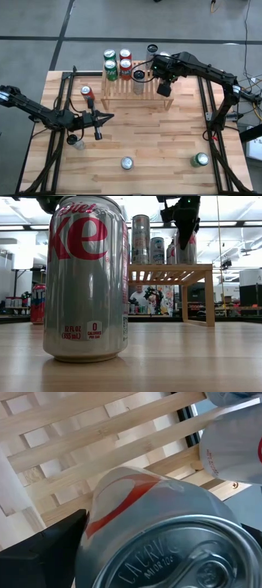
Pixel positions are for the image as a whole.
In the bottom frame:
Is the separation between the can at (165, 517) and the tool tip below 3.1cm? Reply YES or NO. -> NO
